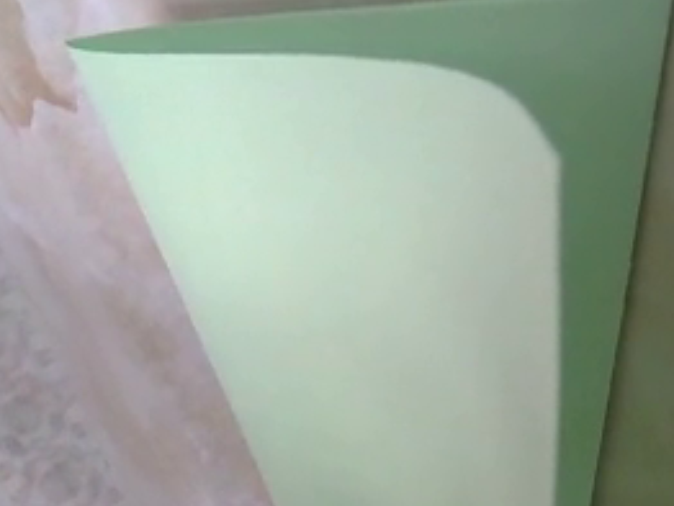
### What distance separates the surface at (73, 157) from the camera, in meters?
~0.178m

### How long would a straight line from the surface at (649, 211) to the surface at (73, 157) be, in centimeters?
~12.3cm

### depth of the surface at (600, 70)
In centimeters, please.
~7.0cm

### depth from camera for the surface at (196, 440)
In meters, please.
~0.197m

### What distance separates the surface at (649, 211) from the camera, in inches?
~3.0in

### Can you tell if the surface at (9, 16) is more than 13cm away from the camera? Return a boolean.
true

